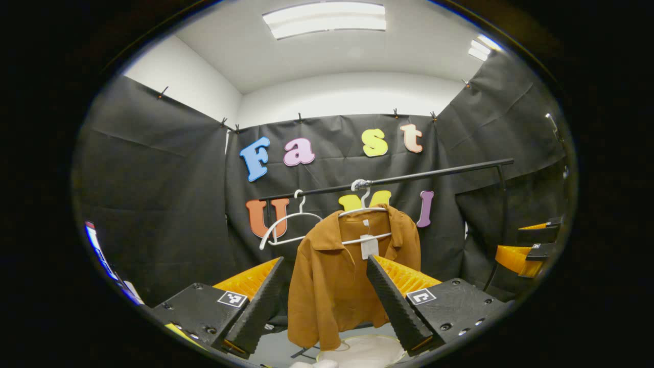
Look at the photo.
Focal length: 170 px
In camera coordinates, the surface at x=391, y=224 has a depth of 15.3in.
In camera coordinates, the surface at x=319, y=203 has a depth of 38.3in.
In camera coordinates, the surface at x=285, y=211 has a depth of 37.7in.
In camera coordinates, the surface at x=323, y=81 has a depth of 66.6in.
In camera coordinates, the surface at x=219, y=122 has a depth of 37.3in.
